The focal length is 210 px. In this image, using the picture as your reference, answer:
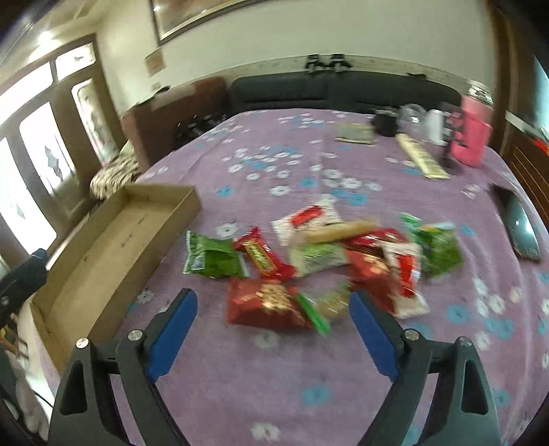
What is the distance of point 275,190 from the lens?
29.1 centimetres

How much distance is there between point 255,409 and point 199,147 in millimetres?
525

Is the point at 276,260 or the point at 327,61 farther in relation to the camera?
the point at 327,61

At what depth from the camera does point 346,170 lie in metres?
0.302

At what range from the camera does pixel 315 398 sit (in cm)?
11.4

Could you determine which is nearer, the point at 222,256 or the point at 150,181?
the point at 222,256

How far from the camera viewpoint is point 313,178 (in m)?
0.298

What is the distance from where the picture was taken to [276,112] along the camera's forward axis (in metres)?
0.604

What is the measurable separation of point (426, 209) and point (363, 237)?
0.403 feet

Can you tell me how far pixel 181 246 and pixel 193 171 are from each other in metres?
0.200

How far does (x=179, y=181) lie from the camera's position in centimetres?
36.2

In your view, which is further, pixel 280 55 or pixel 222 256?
pixel 280 55

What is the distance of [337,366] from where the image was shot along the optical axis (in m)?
0.129

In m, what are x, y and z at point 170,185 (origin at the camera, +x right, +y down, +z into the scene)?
(-0.155, -0.070, 0.285)

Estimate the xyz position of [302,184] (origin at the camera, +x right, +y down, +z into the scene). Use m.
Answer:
(0.041, -0.067, 0.291)

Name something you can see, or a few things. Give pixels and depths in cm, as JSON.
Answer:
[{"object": "red packet", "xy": [263, 303], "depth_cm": 14.4}, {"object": "red bar wrapper", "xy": [261, 258], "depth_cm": 19.3}, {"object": "pale wafer-like stick", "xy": [343, 230], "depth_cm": 18.8}]

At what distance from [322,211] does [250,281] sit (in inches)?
4.51

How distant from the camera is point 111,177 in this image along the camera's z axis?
1.635 meters
